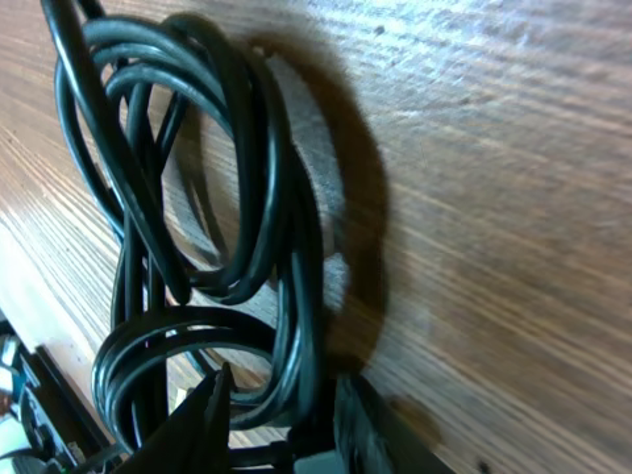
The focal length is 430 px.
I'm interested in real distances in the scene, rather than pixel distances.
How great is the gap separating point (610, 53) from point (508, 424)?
0.245 feet

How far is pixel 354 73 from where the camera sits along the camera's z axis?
95 millimetres

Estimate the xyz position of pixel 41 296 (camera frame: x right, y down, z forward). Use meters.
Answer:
(-0.235, 0.051, 0.349)

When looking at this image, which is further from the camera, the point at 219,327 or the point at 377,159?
the point at 219,327

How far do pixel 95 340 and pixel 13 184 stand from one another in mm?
136

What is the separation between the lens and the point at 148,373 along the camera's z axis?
12.1 centimetres

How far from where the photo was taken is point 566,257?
7.9cm

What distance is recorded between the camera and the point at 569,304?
81mm

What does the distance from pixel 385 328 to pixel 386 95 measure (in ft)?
0.186

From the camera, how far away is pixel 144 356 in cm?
11.6

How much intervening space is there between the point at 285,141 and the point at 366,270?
0.040 m

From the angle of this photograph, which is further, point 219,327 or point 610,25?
point 219,327

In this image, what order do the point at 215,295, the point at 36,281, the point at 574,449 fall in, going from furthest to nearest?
1. the point at 36,281
2. the point at 215,295
3. the point at 574,449

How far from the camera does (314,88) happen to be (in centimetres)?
10.2

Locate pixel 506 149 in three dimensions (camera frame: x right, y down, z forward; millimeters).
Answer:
(34, -16, 80)

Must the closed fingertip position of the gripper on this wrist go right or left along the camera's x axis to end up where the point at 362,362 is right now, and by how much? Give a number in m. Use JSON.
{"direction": "right", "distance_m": 0.019}

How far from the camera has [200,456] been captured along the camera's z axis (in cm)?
6.8

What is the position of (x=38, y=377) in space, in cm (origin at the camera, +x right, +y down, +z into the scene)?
(-25.6, 12.9, 37.5)

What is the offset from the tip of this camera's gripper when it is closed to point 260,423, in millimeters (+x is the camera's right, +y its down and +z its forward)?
(-9, 18, 24)

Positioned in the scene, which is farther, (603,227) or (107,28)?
(107,28)

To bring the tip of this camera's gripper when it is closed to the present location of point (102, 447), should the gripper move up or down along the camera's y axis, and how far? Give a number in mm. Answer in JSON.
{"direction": "down", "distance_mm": 135}

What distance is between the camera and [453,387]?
0.102 meters

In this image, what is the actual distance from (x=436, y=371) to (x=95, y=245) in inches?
7.77

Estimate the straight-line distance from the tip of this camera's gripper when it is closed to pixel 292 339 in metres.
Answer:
0.013

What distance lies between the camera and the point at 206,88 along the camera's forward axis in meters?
0.095

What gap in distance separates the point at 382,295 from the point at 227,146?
0.065m

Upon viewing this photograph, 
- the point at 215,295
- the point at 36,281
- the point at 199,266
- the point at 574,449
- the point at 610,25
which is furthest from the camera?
the point at 36,281
